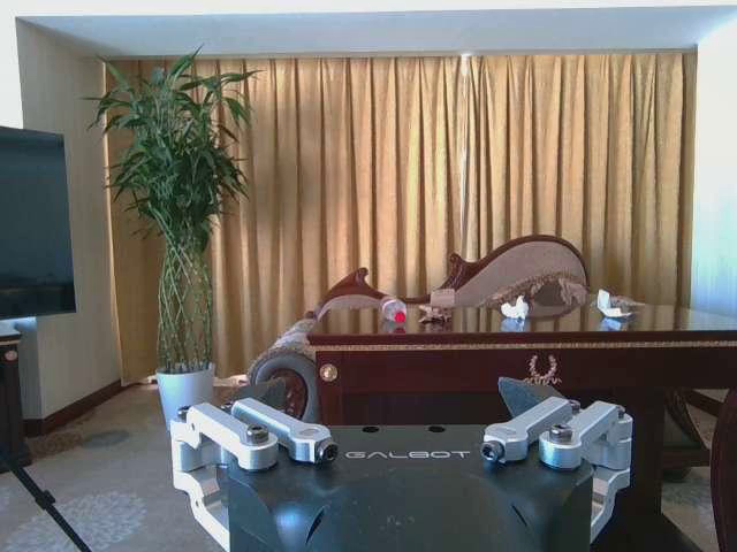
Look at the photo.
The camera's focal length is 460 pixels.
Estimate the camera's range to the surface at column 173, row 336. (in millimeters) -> 2534 mm
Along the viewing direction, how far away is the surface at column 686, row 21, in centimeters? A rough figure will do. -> 255 cm
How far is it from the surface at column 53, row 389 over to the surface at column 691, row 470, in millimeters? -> 3363 mm
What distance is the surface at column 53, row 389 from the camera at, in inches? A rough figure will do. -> 103 in
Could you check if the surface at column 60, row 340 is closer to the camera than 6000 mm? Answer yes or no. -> yes
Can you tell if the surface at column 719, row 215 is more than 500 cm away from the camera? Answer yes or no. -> no
